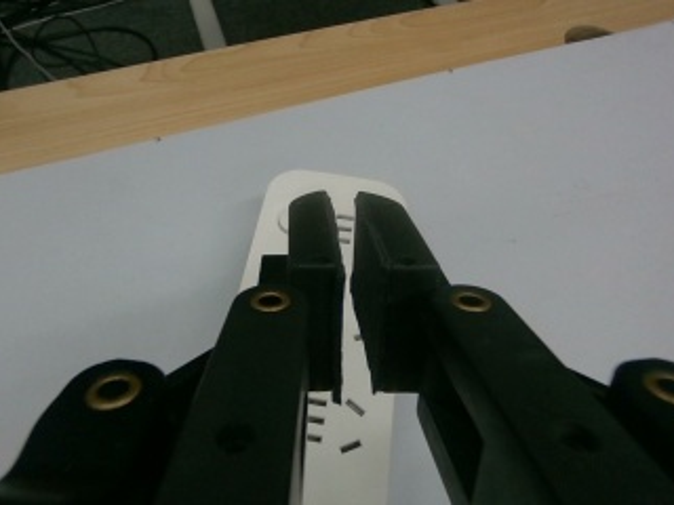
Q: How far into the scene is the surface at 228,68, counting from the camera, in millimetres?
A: 335
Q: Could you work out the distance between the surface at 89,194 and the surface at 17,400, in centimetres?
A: 11.2
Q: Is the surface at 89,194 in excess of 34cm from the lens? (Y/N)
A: N.
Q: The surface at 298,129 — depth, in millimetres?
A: 282
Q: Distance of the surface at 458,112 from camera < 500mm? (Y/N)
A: Y.
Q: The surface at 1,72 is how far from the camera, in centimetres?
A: 123.2
